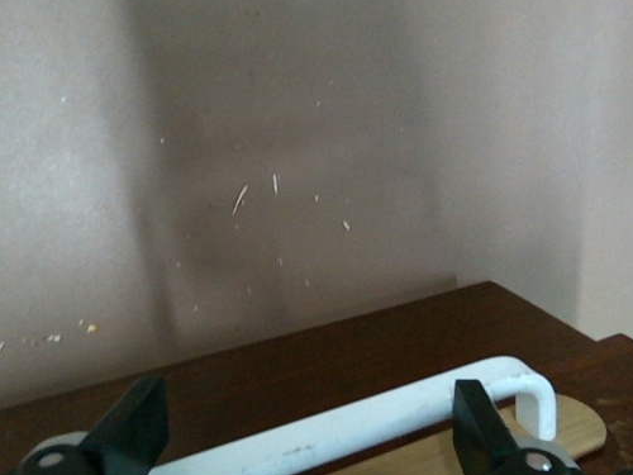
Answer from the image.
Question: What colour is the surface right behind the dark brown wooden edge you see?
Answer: Greyish-beige

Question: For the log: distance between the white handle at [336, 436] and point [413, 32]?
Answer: 220 mm

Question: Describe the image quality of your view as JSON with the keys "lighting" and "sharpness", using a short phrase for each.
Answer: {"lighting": "dim and uneven, with soft shadows", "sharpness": "slightly soft and grainy"}

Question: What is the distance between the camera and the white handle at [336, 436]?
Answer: 153 mm

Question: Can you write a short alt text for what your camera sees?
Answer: A white bar-shaped handle sits between black gripper fingers, in front of dark brown wood and a scuffed greyish surface.

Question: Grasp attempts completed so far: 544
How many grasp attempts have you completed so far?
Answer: I have completed 544 grasp attempts so far.

